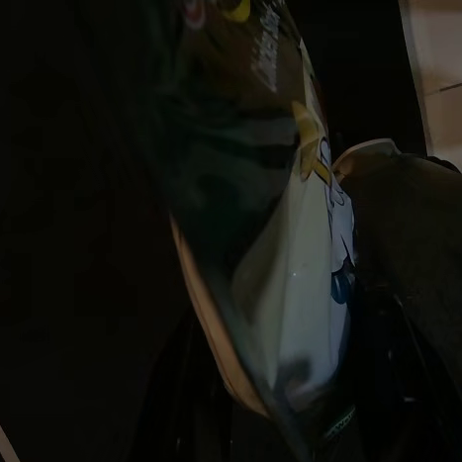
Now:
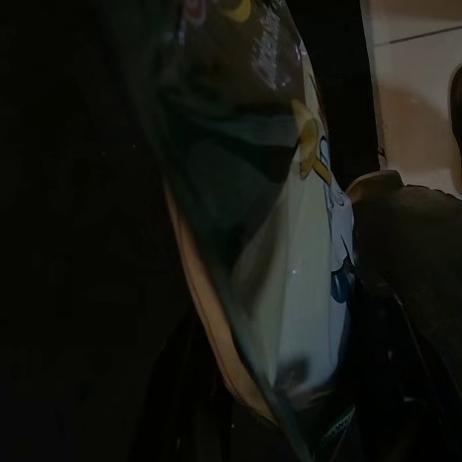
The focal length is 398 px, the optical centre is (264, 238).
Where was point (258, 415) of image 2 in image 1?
on the gripper
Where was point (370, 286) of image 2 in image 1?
on the gripper
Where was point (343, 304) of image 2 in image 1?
on the gripper
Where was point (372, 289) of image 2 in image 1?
on the gripper
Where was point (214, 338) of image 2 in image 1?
on the gripper
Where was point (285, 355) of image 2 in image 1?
on the gripper
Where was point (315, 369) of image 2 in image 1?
on the gripper
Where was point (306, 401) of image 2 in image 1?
on the gripper
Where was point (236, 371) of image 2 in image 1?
on the gripper
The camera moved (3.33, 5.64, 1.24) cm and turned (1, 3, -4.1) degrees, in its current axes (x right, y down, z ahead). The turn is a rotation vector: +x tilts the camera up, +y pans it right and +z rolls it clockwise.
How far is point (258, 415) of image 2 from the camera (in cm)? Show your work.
Same point in image 1: it moves with the camera, so can't triangulate
Estimated depth ≈ 7.0 cm
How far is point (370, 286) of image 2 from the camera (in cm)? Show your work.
Same point in image 1: it moves with the camera, so can't triangulate
Estimated depth ≈ 8.9 cm
